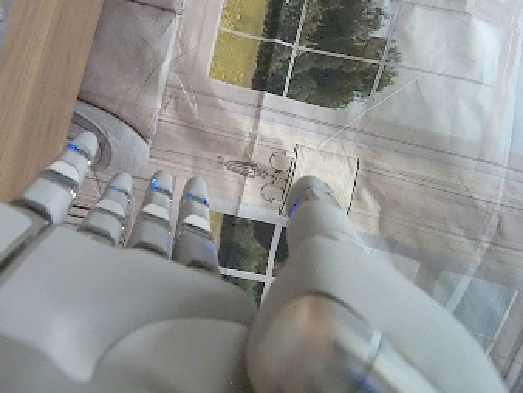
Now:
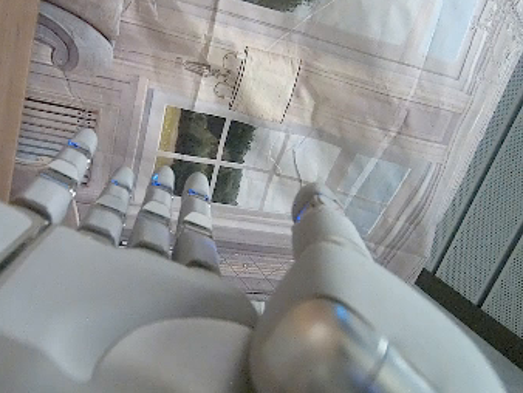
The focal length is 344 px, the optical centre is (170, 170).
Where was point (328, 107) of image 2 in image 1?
[399, 212]
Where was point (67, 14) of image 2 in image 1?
[103, 113]
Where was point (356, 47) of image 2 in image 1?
[424, 143]
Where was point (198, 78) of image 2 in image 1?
[243, 179]
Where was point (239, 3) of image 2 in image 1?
[284, 101]
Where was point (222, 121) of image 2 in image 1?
[271, 228]
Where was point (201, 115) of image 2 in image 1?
[247, 221]
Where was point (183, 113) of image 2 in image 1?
[226, 219]
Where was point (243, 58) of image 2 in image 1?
[293, 156]
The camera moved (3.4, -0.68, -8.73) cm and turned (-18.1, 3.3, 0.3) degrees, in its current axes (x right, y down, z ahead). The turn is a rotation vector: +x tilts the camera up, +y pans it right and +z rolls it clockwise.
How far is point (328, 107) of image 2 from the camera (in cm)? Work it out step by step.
In image 1: (399, 212)
Lens distortion: small
With the camera's turn undone = (399, 212) rotated by (18.1, -3.3, -0.3) degrees = (374, 102)
Parallax in x = 374 - 328 = 46 px
Pixels from centre = 374 - 170 = 204 px
Depth = (focal length * move right - pixels from centre * move ahead) / parallax = (344 * 3.4 - 204 * (-8.73)) / 46 = (1169.6 - (-1780.92)) / 46 = 2950.52 / 46 = 64.1 cm
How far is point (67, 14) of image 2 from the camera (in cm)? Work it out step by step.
In image 1: (103, 113)
Lens distortion: small, but non-square pixels can throw off triangulation
Depth by eye ~ 57.2 cm
